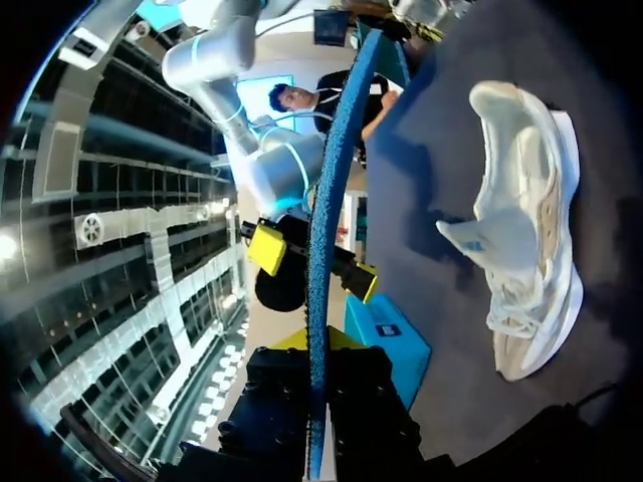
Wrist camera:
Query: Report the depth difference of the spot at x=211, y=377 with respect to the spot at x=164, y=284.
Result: About 0.69 m further away.
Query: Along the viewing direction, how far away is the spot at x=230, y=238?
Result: About 6.56 m.
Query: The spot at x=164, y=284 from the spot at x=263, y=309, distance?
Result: They're about 3.02 m apart.
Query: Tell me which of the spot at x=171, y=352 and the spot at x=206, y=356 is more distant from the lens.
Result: The spot at x=206, y=356, it's more distant.
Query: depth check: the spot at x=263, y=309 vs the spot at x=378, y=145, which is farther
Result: The spot at x=263, y=309.
